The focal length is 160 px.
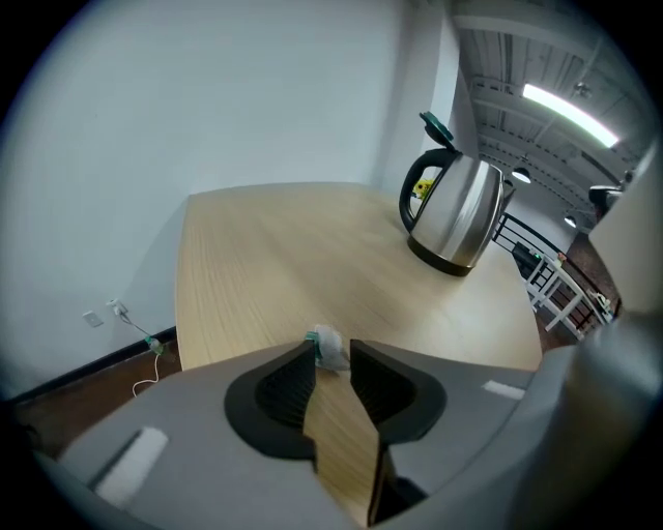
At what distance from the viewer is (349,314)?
0.166 m

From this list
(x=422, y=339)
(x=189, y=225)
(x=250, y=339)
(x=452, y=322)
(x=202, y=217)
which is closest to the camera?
(x=250, y=339)

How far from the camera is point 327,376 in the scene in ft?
0.364

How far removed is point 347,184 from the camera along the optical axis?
0.888 metres

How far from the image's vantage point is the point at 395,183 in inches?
44.24

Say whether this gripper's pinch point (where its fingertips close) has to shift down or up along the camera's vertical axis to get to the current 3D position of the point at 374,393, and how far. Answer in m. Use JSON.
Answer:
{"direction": "down", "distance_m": 0.018}

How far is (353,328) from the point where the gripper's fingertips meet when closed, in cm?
4.7

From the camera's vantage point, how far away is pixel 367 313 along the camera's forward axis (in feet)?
0.558

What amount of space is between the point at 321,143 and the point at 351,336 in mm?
917

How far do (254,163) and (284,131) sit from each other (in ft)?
0.654

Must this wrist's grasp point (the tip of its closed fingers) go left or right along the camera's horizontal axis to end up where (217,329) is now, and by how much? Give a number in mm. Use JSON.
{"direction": "left", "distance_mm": 118}

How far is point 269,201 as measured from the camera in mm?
443

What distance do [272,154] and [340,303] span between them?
0.743m

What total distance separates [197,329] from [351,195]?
0.679 metres

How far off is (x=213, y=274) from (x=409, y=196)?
0.403m

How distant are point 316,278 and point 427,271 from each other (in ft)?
0.653

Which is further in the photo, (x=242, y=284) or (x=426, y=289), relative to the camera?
(x=426, y=289)

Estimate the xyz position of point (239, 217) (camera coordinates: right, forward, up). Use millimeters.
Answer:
(-212, 325, 106)

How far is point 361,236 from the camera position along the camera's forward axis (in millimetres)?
324

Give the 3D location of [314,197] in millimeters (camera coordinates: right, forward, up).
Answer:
(-61, 540, 242)

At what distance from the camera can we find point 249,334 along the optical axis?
12.9 cm

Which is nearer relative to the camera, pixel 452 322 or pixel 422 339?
pixel 422 339

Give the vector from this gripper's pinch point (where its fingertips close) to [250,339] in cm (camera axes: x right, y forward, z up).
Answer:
(-8.2, 1.6, -1.6)

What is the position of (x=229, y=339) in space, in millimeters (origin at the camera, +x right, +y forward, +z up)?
(-94, 121, -70)

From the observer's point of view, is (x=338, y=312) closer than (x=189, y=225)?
Yes

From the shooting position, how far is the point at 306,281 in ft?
0.648

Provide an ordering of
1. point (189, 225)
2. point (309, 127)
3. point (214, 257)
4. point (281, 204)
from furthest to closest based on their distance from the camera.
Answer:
point (309, 127), point (281, 204), point (189, 225), point (214, 257)
